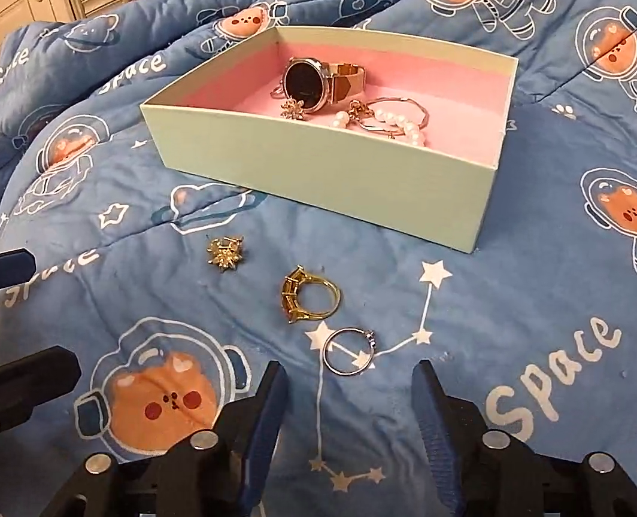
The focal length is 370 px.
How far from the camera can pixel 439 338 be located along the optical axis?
0.439 ft

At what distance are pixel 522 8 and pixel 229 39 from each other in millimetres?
260

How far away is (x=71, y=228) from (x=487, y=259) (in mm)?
237

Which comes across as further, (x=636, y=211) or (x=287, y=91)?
(x=287, y=91)

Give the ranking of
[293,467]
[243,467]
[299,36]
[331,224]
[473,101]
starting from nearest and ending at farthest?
1. [243,467]
2. [293,467]
3. [331,224]
4. [473,101]
5. [299,36]

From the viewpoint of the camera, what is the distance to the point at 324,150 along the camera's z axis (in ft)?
0.508

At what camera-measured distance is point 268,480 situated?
105mm

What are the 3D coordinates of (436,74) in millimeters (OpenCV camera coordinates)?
(85, -138, 239)

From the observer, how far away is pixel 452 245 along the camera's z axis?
15.8 centimetres

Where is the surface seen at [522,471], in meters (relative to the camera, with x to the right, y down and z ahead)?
(0.041, 0.044, 0.057)

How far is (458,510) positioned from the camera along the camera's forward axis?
59mm

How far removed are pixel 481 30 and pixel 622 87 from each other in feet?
0.436

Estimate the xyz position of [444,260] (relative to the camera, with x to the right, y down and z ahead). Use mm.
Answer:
(55, 1, 156)

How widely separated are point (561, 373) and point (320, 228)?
0.414 ft

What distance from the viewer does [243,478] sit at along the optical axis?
0.067m

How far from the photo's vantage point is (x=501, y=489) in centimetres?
5.4

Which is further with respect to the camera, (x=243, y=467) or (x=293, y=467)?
(x=293, y=467)

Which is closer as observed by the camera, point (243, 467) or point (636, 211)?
point (243, 467)

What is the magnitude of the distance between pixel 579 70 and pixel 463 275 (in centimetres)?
23.9

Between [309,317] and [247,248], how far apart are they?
50mm

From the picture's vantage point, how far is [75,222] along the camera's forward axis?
0.197 metres

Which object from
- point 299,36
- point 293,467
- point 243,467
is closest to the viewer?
point 243,467

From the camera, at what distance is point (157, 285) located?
6.44 inches
